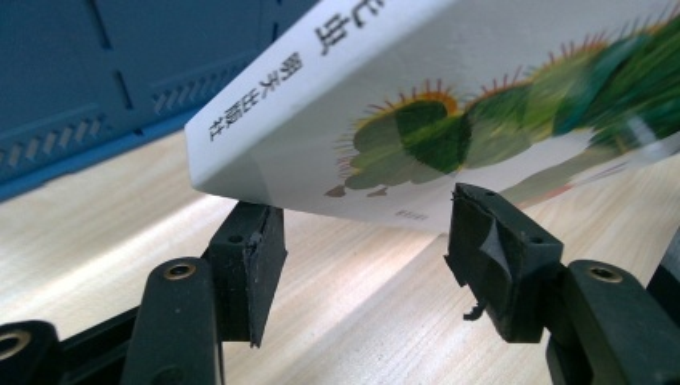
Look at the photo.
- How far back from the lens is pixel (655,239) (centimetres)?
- Maybe 25.3 cm.
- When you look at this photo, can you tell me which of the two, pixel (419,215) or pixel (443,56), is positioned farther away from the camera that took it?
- Looks like pixel (419,215).
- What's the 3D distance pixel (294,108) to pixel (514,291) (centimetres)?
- Looks like 6.0 cm.
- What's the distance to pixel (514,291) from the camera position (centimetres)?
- Approximately 7.4 cm.
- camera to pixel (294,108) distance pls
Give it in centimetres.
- Pixel (294,108) sits about 6.5 cm away.
